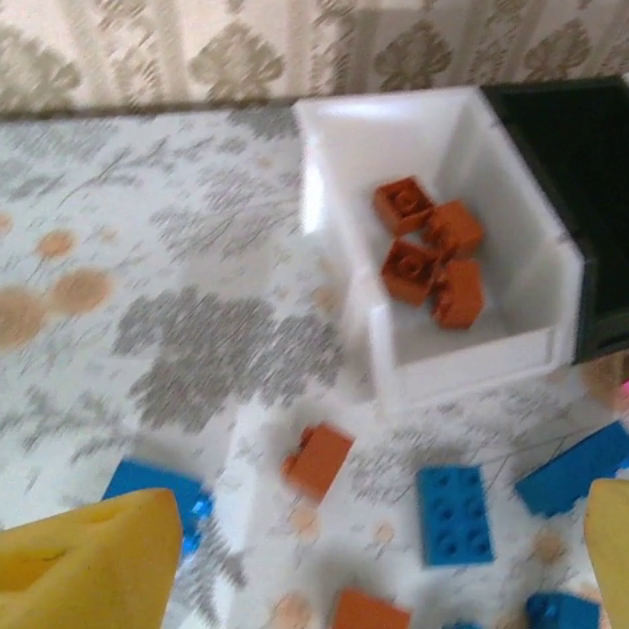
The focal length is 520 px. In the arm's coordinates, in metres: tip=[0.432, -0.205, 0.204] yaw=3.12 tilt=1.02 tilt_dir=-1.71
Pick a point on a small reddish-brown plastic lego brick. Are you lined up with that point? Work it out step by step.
Small reddish-brown plastic lego brick: pixel (309, 469)
Where the gripper would land if lowered straight down: (309, 591)
Gap right in the picture ≈ -0.004 m
Gap up in the picture ≈ 0.050 m
Picture right, in the arm's axes = (cos(yaw), sin(yaw)) = (cos(3.12), sin(3.12)) = (-1.000, 0.022)
Picture up, in the arm's axes = (-sin(yaw), cos(yaw)) = (-0.022, -1.000)
Move = gap right × picture right + gap up × picture up = -0.004 × (-1.000, 0.022) + 0.050 × (-0.022, -1.000) = (0.003, -0.050) m
Target = tip + move = (0.432, -0.205) + (0.003, -0.050) = (0.435, -0.255) m
Distance to move = √(0.003² + (-0.050)²) = 0.050 m
Lined up (within 0.02 m)? 0.050 ≥ 0.02, so no
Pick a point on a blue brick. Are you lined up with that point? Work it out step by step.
Blue brick: pixel (452, 500)
Where the gripper would land if lowered straight down: (309, 591)
Gap right in the picture ≈ 0.069 m
Gap up in the picture ≈ 0.041 m
Picture right, in the arm's axes = (cos(yaw), sin(yaw)) = (cos(3.12), sin(3.12)) = (-1.000, 0.022)
Picture up, in the arm's axes = (-sin(yaw), cos(yaw)) = (-0.022, -1.000)
Move = gap right × picture right + gap up × picture up = 0.069 × (-1.000, 0.022) + 0.041 × (-0.022, -1.000) = (-0.070, -0.039) m
Target = tip + move = (0.432, -0.205) + (-0.070, -0.039) = (0.362, -0.244) m
Distance to move = √((-0.070)² + (-0.039)²) = 0.080 m
Lined up (within 0.02 m)? 0.080 ≥ 0.02, so no
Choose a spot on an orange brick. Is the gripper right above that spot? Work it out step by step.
Orange brick: pixel (457, 309)
Where the gripper would land if lowered straight down: (309, 591)
Gap right in the picture ≈ 0.078 m
Gap up in the picture ≈ 0.149 m
Picture right, in the arm's axes = (cos(yaw), sin(yaw)) = (cos(3.12), sin(3.12)) = (-1.000, 0.022)
Picture up, in the arm's axes = (-sin(yaw), cos(yaw)) = (-0.022, -1.000)
Move = gap right × picture right + gap up × picture up = 0.078 × (-1.000, 0.022) + 0.149 × (-0.022, -1.000) = (-0.081, -0.147) m
Target = tip + move = (0.432, -0.205) + (-0.081, -0.147) = (0.351, -0.352) m
Distance to move = √((-0.081)² + (-0.147)²) = 0.168 m
Lined up (within 0.02 m)? 0.168 ≥ 0.02, so no
